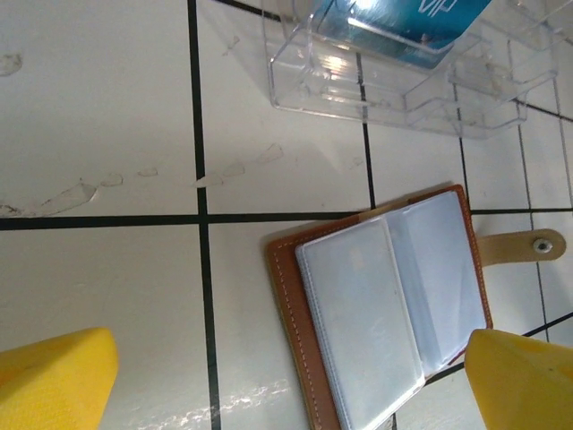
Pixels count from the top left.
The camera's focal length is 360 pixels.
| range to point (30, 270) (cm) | 11 |
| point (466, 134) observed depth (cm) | 26 |
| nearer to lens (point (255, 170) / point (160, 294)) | point (160, 294) |
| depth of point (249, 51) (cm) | 16 |
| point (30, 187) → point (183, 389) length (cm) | 9 |
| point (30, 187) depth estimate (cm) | 11 |
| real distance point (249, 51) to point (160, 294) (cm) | 11 |
